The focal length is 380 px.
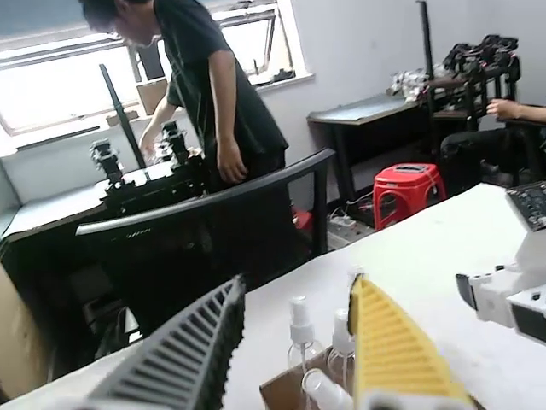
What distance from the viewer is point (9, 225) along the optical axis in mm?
1628

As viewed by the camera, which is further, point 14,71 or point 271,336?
point 14,71

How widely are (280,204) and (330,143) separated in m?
1.803

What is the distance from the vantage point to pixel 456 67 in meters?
2.020

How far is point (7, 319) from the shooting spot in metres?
1.177

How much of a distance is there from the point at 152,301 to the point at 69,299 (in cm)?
105.7

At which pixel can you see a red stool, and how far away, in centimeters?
(409, 193), 172.4 centimeters

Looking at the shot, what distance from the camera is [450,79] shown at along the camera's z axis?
1992 mm

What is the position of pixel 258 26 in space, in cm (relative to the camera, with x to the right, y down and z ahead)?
(-7.9, -102.6, 219.3)

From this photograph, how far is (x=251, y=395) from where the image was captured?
458 mm

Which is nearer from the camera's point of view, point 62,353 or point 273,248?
point 273,248

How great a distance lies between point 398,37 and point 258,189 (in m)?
2.188

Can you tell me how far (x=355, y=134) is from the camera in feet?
7.554

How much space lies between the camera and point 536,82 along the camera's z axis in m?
2.262

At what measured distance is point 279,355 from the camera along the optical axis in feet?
1.661

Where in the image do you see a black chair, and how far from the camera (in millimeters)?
[213, 213], 711 millimeters

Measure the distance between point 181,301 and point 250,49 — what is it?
1.808 meters

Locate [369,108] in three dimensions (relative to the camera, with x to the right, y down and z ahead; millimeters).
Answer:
(548, -555, 2183)

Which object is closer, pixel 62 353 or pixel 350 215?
pixel 62 353
